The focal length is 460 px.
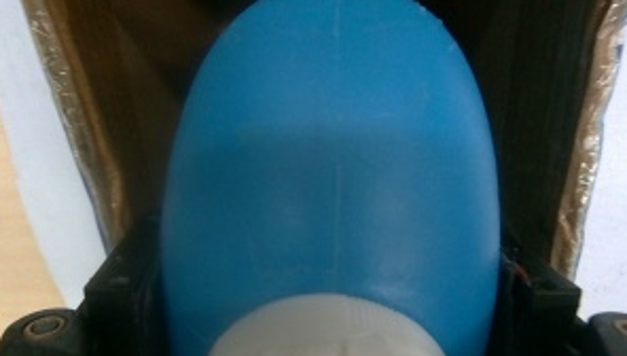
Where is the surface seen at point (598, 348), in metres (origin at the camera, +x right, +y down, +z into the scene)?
(0.039, 0.024, 0.066)

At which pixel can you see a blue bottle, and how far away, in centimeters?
[331,166], 7.0 centimeters

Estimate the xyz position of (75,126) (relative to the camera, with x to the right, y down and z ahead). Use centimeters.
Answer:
(-4.6, -1.0, 8.5)

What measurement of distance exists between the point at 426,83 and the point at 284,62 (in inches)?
0.89

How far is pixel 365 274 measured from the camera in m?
0.069

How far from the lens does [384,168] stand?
7.1 centimetres

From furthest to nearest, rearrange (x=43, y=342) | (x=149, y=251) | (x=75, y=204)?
(x=75, y=204) → (x=149, y=251) → (x=43, y=342)

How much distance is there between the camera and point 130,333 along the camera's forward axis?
2.67 inches

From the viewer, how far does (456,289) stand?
7.4 centimetres

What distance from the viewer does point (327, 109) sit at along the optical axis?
0.234 ft

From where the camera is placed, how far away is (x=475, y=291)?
0.248 ft

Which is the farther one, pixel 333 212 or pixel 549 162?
pixel 549 162

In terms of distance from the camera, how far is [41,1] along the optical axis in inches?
3.04

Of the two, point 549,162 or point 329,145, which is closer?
point 329,145

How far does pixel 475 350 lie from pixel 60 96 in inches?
3.40

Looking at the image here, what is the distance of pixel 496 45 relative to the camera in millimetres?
120

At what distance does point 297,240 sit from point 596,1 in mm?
64
